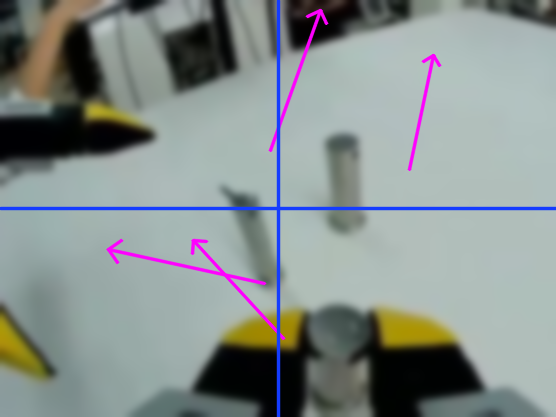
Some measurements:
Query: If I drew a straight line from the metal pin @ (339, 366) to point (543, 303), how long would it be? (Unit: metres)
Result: Somewhere around 0.134 m.
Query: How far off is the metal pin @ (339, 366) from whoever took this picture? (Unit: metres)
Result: I'd say 0.105 m.
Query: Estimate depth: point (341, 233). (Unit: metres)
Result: Depth: 0.224 m.
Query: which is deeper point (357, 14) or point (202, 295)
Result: That would be point (357, 14).
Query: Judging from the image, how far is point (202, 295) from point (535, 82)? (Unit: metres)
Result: I get 0.474 m.
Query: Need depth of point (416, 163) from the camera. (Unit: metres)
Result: Somewhere near 0.265 m.
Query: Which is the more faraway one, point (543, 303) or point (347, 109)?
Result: Point (347, 109), it's more distant.
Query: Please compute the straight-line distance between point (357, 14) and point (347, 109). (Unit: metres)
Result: Estimated: 2.072 m.
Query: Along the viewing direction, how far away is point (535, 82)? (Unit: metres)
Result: Its depth is about 0.351 m.
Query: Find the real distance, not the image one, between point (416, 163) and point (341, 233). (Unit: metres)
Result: 0.098 m or so.
